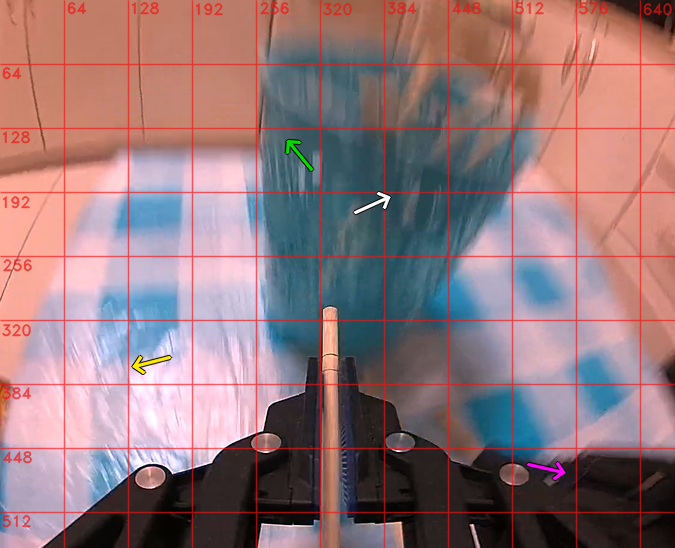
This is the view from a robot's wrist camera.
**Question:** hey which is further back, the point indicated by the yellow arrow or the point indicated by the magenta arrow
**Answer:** the point indicated by the yellow arrow

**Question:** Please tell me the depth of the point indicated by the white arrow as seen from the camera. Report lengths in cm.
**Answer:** approximately 13.1 cm

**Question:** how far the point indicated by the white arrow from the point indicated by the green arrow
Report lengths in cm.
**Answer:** approximately 4.3 cm

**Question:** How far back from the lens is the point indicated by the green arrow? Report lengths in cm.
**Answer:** approximately 13.3 cm

